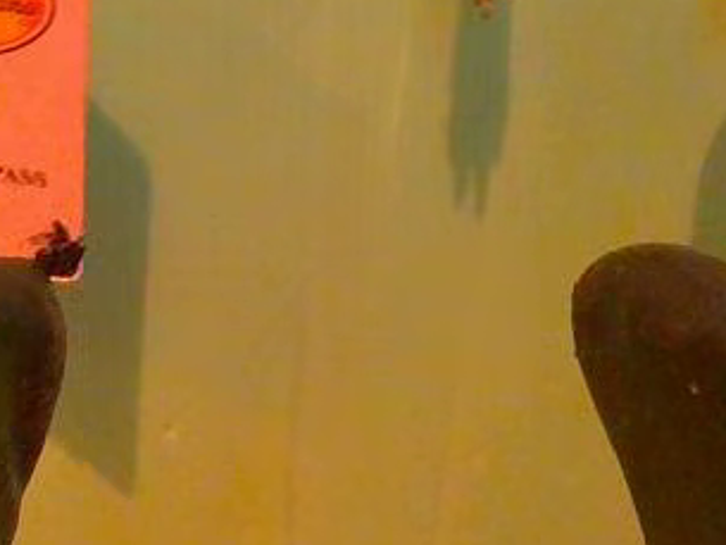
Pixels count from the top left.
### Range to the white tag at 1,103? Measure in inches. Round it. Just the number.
6

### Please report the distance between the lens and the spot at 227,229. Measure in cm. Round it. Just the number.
20

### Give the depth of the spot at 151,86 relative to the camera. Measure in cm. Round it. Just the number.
17

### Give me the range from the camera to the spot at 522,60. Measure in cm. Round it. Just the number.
20

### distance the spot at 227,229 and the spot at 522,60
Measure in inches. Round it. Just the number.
3

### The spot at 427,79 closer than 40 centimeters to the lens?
Yes.

